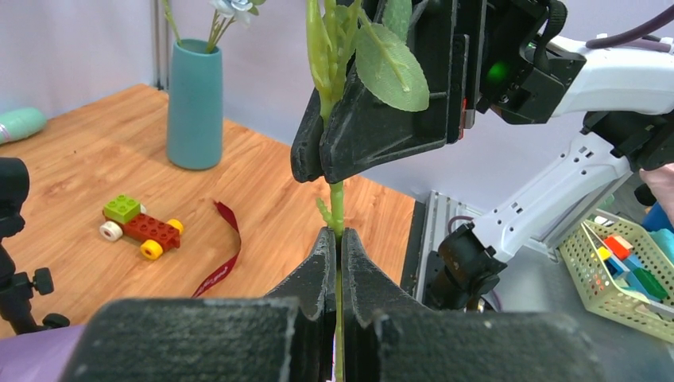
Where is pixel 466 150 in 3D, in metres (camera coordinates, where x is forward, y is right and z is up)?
(0.754, 0.273, 0.096)

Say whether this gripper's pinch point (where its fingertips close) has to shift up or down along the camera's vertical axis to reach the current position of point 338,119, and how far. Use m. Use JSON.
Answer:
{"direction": "up", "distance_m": 0.042}

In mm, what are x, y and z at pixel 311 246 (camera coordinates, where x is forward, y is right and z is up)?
(586, -54, -89)

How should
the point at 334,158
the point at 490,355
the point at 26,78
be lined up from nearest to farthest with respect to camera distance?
the point at 490,355, the point at 334,158, the point at 26,78

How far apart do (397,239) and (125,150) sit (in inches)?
20.99

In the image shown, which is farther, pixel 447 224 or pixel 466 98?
pixel 447 224

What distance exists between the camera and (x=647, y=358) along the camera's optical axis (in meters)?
0.617

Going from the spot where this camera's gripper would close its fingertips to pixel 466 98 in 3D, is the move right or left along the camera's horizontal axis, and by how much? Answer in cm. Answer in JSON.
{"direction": "right", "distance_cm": 6.2}

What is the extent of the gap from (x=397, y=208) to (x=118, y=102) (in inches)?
25.19

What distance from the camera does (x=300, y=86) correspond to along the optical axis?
0.778m

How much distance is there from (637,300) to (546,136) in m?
0.341

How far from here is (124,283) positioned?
1.449 ft

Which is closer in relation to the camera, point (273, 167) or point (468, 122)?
point (468, 122)

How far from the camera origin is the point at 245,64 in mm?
785

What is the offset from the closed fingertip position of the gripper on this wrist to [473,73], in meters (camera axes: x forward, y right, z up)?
(0.015, 0.064, 0.075)

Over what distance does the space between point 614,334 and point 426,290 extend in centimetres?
39.2

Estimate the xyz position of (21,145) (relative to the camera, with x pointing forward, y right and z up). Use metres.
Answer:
(0.562, -0.532, 0.080)

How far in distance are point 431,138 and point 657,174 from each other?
0.423 metres

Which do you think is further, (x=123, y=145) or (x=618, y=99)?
(x=123, y=145)

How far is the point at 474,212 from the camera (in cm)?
82.0

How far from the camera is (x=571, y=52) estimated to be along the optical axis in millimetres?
274

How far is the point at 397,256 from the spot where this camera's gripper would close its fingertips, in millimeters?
502

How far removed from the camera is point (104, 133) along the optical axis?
25.36 inches

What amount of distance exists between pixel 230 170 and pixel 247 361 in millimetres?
676

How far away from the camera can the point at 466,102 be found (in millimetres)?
167

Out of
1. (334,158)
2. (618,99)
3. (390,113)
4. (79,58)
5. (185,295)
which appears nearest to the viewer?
(334,158)

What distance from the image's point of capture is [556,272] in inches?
28.80
